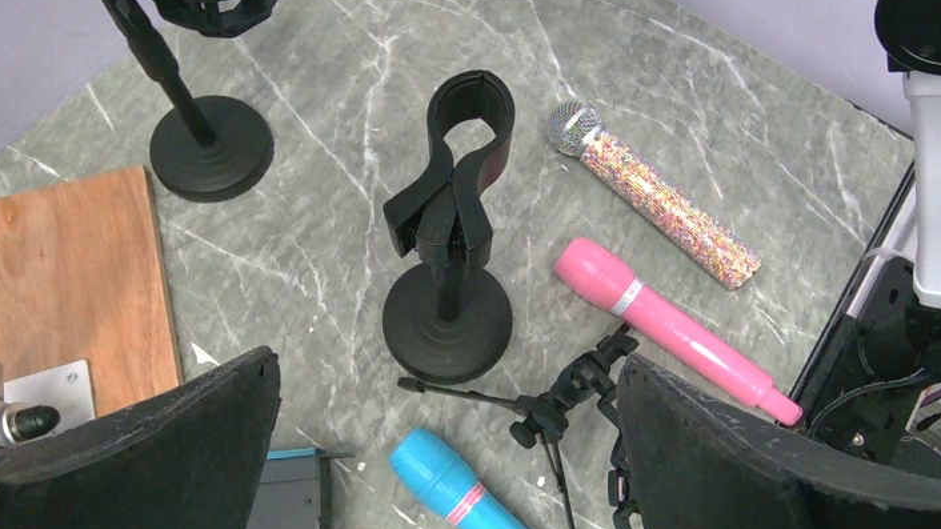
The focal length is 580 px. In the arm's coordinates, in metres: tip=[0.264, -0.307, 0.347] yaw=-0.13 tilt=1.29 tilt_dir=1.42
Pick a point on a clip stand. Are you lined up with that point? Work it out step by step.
Clip stand: pixel (447, 311)
Going straight down, the gripper lands at: (438, 475)
Offset right in the picture ~ 0.003 m
Offset up in the picture ~ 0.125 m
Picture right, in the arm's axes = (cos(yaw), sin(yaw)) = (cos(-0.13), sin(-0.13)) = (0.992, -0.130)
Picture up, in the arm's axes = (-sin(yaw), cos(yaw)) = (0.130, 0.992)
Move = offset right * picture right + offset up * picture up = 0.003 * (0.992, -0.130) + 0.125 * (0.130, 0.992) = (0.019, 0.124) m
Target = tip + move = (0.264, -0.307) + (0.019, 0.124) = (0.283, -0.183) m
Length of the move = sqrt(0.019**2 + 0.124**2) = 0.125 m
Lined up (within 0.02 m)? 0.125 >= 0.02, so no
